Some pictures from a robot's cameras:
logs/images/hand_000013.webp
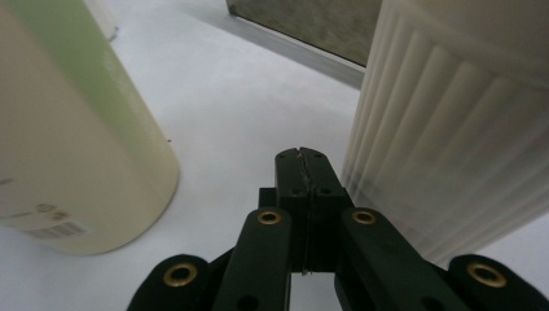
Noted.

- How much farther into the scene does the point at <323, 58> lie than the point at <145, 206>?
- 8.1 cm
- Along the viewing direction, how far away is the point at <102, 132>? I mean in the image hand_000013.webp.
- 10.1 cm
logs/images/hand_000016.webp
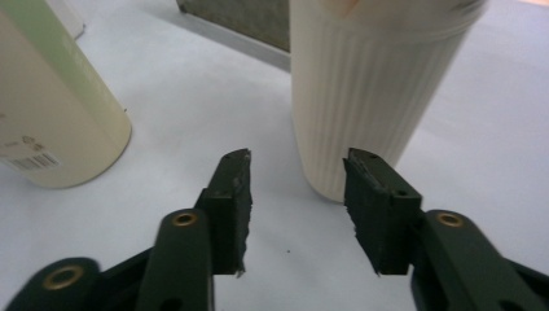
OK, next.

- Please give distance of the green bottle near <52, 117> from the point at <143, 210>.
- 7.3 cm
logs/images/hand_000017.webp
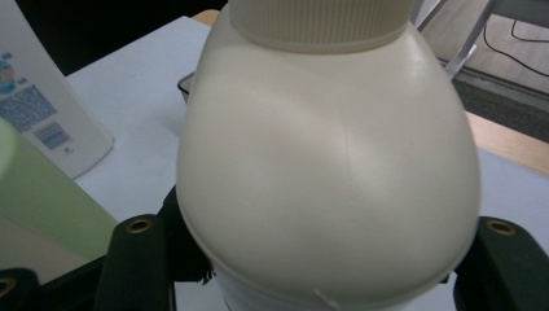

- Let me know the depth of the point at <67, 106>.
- 28.9 cm
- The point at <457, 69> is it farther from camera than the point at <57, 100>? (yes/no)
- yes
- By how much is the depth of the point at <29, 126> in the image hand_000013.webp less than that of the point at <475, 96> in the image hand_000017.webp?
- 123.0 cm
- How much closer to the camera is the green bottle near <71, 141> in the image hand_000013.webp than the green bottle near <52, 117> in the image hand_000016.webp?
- 6.2 cm
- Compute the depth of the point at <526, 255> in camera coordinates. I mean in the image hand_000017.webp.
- 6.2 cm
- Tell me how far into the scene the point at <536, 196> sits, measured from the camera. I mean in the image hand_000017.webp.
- 30.2 cm
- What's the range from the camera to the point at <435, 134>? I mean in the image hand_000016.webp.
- 19.9 cm
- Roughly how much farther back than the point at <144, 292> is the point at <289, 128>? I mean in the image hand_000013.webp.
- 12.9 cm
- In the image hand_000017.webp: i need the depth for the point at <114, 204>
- 31.0 cm
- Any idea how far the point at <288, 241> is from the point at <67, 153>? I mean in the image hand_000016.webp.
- 14.5 cm
